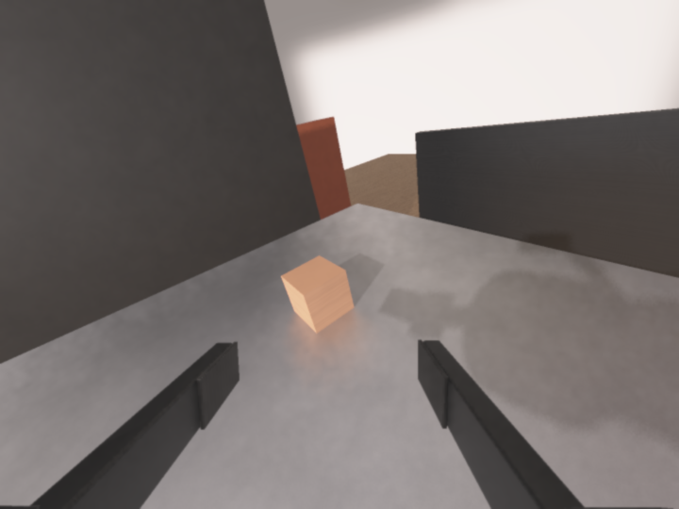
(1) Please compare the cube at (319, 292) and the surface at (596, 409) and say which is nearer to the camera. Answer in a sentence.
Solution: Between the surface at (596, 409) and the cube at (319, 292), the nearer to the camera turns out to be the surface at (596, 409).
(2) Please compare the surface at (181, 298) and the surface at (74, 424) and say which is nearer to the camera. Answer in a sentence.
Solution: Between the surface at (74, 424) and the surface at (181, 298), the nearer to the camera turns out to be the surface at (74, 424).
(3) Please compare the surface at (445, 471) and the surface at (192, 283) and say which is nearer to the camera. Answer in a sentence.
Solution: Between the surface at (192, 283) and the surface at (445, 471), the nearer to the camera turns out to be the surface at (445, 471).
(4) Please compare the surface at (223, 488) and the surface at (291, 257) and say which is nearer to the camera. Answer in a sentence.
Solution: Between the surface at (291, 257) and the surface at (223, 488), the nearer to the camera turns out to be the surface at (223, 488).
